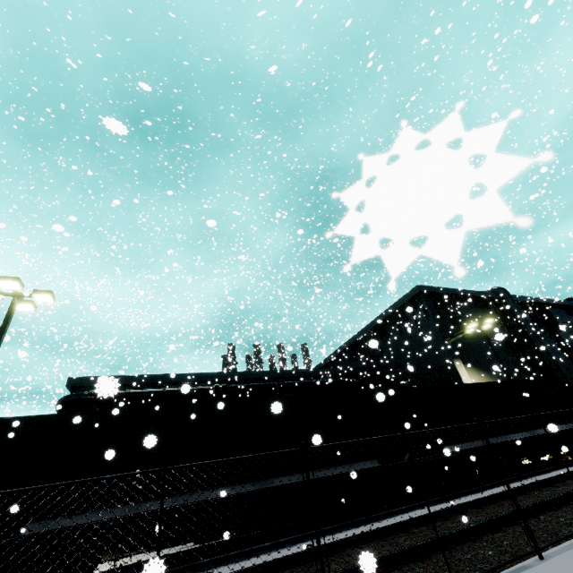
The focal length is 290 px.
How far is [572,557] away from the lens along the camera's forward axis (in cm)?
483

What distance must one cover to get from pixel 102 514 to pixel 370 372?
2998cm

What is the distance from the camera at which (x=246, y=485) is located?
8.53m

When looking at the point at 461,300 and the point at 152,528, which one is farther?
the point at 461,300

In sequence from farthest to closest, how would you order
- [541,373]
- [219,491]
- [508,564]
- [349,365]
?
[349,365], [541,373], [219,491], [508,564]

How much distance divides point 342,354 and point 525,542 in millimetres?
36972

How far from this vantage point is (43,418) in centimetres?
789

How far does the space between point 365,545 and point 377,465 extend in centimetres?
358

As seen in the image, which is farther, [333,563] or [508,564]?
[333,563]

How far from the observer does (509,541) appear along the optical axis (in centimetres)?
565

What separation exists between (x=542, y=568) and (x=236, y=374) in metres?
24.9

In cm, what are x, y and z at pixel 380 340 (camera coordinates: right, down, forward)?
(1153, 661, 3497)

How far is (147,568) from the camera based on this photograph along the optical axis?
6.64 feet

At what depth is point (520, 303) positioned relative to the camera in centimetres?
3553

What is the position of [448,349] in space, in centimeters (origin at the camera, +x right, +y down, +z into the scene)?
(1470, 574, 2606)

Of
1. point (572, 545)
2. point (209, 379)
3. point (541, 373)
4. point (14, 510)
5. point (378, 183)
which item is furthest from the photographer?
point (541, 373)

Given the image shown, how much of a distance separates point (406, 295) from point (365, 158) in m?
32.6

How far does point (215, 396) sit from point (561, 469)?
2246 centimetres

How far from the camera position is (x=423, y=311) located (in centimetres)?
2877

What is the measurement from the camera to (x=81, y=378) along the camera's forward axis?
902 inches

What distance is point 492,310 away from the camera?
3231 centimetres

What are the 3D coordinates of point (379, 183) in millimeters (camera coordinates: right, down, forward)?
(69, -76, 213)

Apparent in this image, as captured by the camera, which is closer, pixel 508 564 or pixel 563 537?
pixel 508 564
